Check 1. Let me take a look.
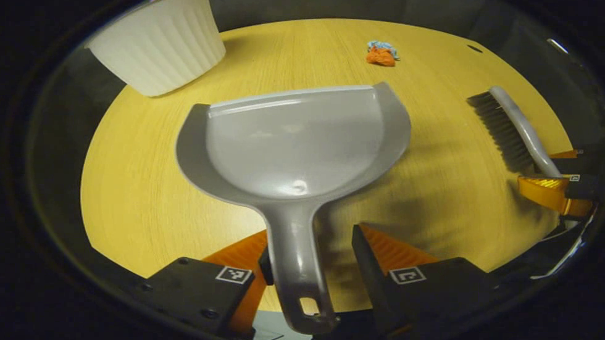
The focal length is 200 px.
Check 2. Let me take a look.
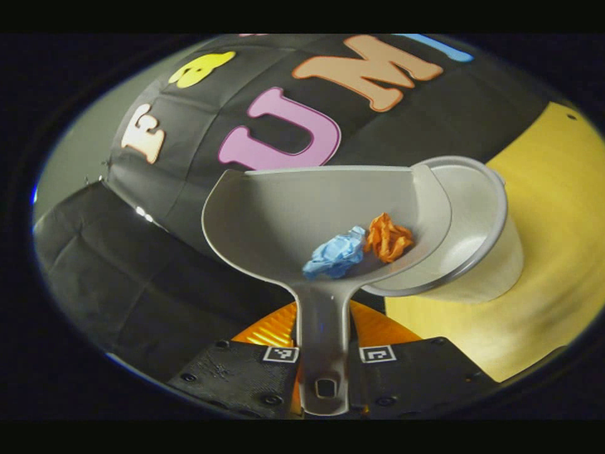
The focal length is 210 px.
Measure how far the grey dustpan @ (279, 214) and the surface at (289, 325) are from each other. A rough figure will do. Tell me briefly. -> Just about 92 mm.
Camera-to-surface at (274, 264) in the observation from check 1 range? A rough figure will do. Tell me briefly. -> Somewhere near 103 mm.
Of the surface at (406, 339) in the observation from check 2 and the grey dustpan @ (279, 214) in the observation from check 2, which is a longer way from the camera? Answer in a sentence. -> I think the grey dustpan @ (279, 214) in the observation from check 2.
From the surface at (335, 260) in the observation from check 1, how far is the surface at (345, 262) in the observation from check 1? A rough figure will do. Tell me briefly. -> Around 10 mm, point to point.
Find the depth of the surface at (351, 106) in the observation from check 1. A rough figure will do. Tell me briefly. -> 203 mm.
